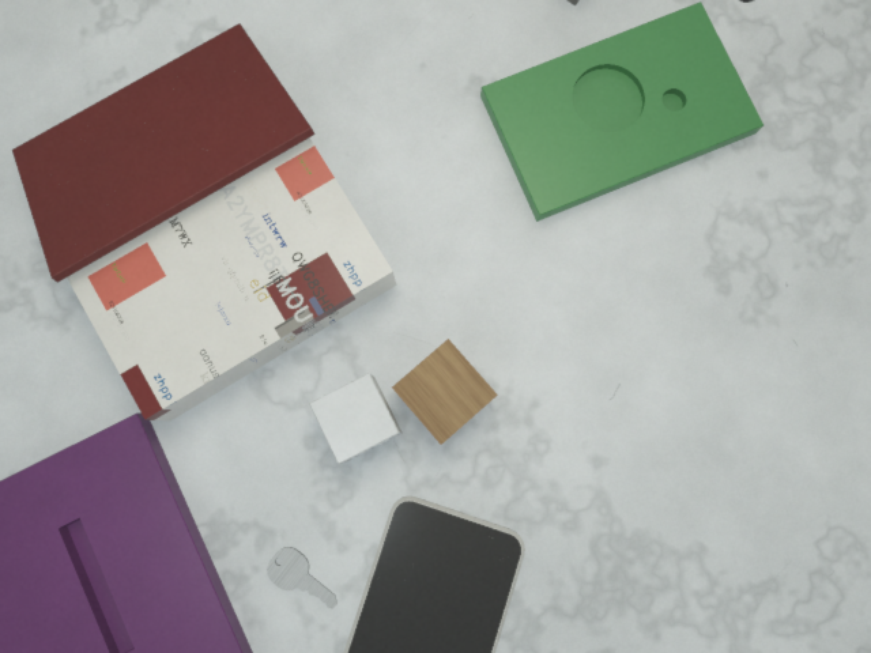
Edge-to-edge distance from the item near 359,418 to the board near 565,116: 12.3 centimeters
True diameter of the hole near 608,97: 4.0 centimeters
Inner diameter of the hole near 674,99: 1.3 centimeters
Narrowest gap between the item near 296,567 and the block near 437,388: 9.0 centimeters
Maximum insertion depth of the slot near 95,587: 0.9 centimeters
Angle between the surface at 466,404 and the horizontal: 0°
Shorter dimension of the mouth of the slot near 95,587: 1.2 centimeters
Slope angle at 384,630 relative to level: 0°
